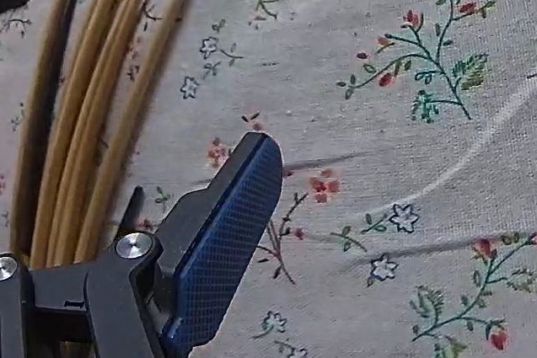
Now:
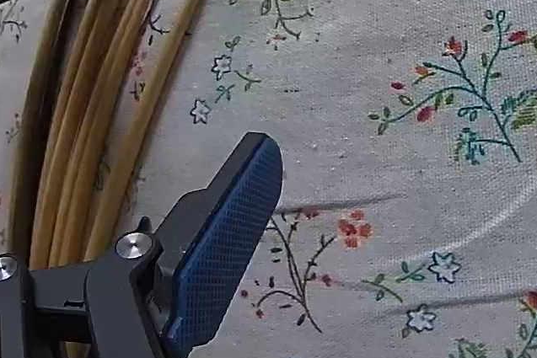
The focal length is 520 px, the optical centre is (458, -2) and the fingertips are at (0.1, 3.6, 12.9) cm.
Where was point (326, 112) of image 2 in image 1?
[300, 81]
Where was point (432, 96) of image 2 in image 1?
[393, 63]
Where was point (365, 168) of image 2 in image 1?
[333, 130]
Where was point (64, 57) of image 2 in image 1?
[66, 48]
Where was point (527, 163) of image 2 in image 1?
[476, 121]
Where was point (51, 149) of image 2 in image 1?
[54, 132]
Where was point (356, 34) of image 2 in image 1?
[326, 12]
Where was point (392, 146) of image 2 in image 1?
[357, 110]
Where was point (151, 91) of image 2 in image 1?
[144, 73]
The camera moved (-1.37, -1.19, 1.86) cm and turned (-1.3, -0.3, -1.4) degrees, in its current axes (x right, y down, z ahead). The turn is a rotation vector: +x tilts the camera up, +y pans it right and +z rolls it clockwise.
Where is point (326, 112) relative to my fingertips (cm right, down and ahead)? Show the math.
In image 1: (300, 81)
Lens distortion: small
Without the rotation = (300, 81) rotated by (1.3, 0.3, 1.4) degrees = (302, 65)
Disparity in y = 65 − 112 = -47 px
Pixels from centre = 65 − (-2) = 67 px
Depth = (focal length × move down − pixels from centre × move ahead) / disparity = (520 × (-1.19) − 67 × 1.86) / (-47) = (-618.8 − 124.62) / (-47) = -743.42 / (-47) = 15.8 cm
Right of the camera ≈ -4.2 cm
Down from the camera ≈ 3.6 cm
Offset = (right, down, depth) − fingertips = (-4.2, 3.6, 15.8) − (0.1, 3.6, 12.9) = (-4.3, 0.0, 2.9) cm
Is that point where the fingertips would close? no
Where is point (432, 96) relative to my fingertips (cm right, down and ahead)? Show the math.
In image 1: (393, 63)
Lens distortion: small
Without the rotation = (393, 63) rotated by (1.3, 0.3, 1.4) degrees = (395, 49)
Disparity in y = 49 − 96 = -47 px
Pixels from centre = 49 − (-2) = 51 px
Depth = (focal length × move down − pixels from centre × move ahead) / disparity = (520 × (-1.19) − 51 × 1.86) / (-47) = (-618.8 − 94.86) / (-47) = -713.66 / (-47) = 15.2 cm
Right of the camera = (x − centre x) × depth / focal length = (432 − 458) × 15.2 / 520 = -0.8 cm
Down from the camera = (y − centre y) × depth / focal length = (96 − (-2)) × 15.2 / 520 = 2.9 cm
Offset = (right, down, depth) − fingertips = (-0.8, 2.9, 15.2) − (0.1, 3.6, 12.9) = (-0.9, -0.7, 2.3) cm
Is that point where the fingertips would close? no
